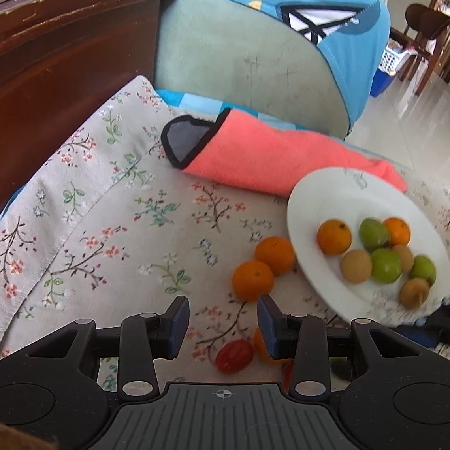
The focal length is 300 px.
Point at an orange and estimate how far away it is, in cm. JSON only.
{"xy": [254, 280], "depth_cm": 20.3}
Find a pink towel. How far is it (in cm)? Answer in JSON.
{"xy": [240, 151], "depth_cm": 28.3}
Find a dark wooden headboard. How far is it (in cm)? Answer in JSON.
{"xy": [6, 82], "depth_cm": 14.9}
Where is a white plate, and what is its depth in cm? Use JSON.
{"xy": [350, 196], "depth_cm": 30.4}
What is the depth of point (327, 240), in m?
0.24
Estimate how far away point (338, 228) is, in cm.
23.6
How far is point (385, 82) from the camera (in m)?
1.42
